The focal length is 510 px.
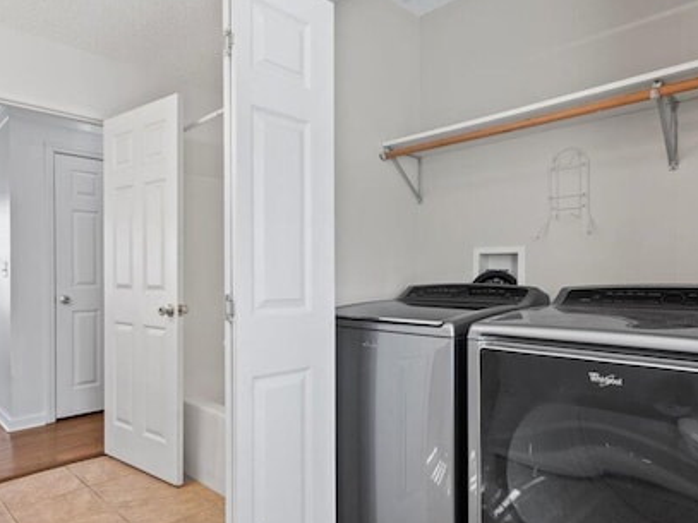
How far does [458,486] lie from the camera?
1.48 meters

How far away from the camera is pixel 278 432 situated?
1.54 meters

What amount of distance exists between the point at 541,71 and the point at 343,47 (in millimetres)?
876

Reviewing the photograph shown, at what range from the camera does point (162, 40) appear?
282 cm

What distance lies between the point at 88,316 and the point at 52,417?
77 cm

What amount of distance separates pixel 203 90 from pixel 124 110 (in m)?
0.48

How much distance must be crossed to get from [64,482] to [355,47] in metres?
2.62

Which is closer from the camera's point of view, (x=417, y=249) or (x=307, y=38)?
(x=307, y=38)

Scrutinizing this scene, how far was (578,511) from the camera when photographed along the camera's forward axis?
123 cm

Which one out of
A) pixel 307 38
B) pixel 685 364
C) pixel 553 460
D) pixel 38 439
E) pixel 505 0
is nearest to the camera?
pixel 685 364

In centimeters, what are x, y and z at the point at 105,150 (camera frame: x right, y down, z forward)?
(-143, -65, 302)

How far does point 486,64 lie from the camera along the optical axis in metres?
2.43

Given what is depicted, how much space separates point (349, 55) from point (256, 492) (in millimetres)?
1861

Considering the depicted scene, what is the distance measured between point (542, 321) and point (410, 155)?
4.50 ft

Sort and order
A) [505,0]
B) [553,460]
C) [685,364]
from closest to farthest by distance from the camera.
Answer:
1. [685,364]
2. [553,460]
3. [505,0]

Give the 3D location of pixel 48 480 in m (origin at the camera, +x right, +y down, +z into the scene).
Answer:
(-1.56, 1.15, 2.61)

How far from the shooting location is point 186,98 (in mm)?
3159

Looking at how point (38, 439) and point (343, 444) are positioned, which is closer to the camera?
point (343, 444)

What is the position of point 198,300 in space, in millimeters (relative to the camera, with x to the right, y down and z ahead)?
(-885, 235, 2975)

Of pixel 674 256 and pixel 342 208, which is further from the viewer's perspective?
pixel 342 208

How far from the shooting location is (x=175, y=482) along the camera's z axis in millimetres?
2543

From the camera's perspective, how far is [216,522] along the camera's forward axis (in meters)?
2.19

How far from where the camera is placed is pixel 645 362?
1.13m
